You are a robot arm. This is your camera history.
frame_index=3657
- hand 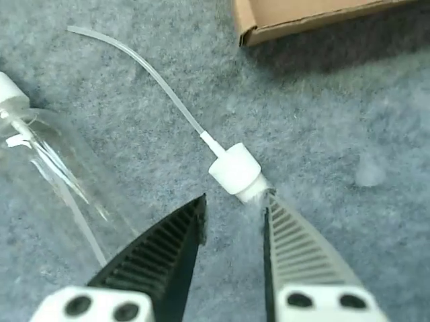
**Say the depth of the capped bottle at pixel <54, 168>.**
Estimated at 17.6 centimetres.

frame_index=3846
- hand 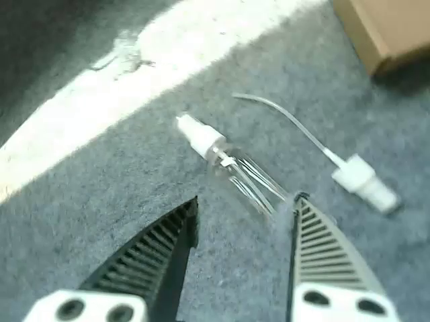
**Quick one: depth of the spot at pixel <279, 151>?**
About 23.2 centimetres from the camera.

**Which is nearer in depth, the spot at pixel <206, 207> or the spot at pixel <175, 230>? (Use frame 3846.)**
The spot at pixel <175, 230>, it seems.

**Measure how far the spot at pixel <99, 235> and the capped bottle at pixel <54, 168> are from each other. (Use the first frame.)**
Close to 4.8 centimetres.

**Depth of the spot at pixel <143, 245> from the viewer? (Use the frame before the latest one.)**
About 10.2 centimetres.

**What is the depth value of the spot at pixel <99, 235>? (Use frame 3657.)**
Roughly 18.5 centimetres.

